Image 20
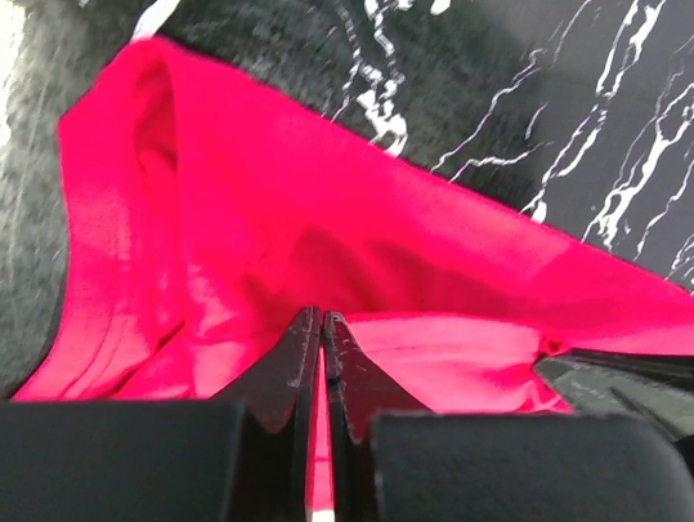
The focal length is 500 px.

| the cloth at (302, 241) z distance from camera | 0.204 m |
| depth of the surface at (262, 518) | 0.046 m |
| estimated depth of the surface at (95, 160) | 0.164 m |
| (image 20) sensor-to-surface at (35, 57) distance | 0.145 m |
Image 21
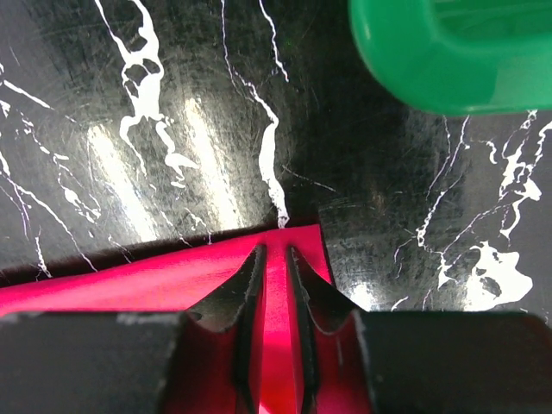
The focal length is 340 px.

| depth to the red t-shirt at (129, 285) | 0.167 m |
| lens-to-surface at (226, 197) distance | 0.143 m |
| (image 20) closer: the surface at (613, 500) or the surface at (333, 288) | The surface at (613, 500) |
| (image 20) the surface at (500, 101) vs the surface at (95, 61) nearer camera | The surface at (95, 61) |
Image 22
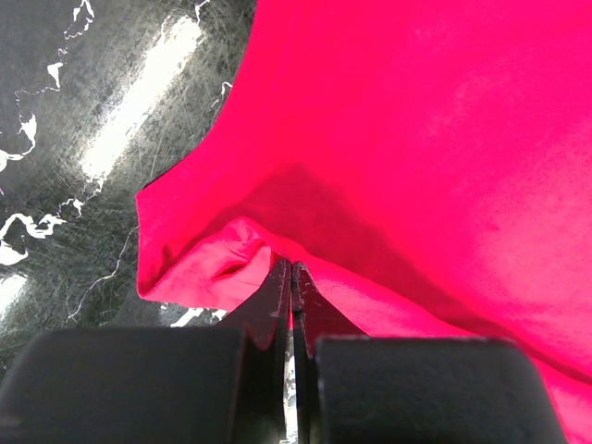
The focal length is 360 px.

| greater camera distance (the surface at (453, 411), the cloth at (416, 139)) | The cloth at (416, 139) |
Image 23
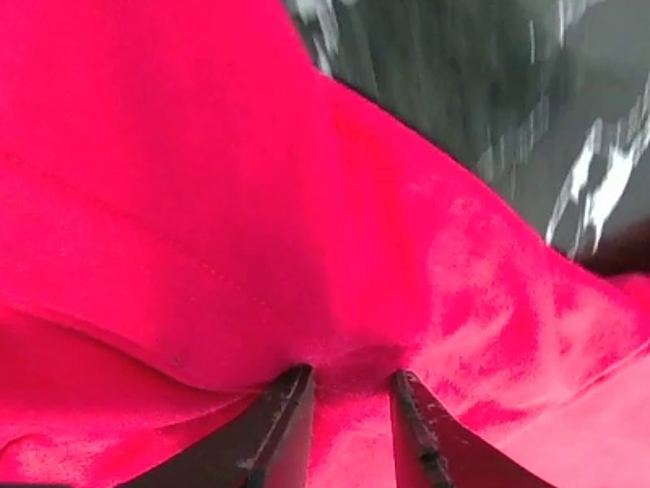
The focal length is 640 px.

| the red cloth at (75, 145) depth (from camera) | 0.107 m |
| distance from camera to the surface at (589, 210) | 0.161 m |
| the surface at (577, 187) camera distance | 0.156 m |
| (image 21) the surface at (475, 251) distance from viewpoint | 0.143 m |
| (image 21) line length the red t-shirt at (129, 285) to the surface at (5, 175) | 0.073 m |
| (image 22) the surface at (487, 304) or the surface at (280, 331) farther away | The surface at (487, 304) |
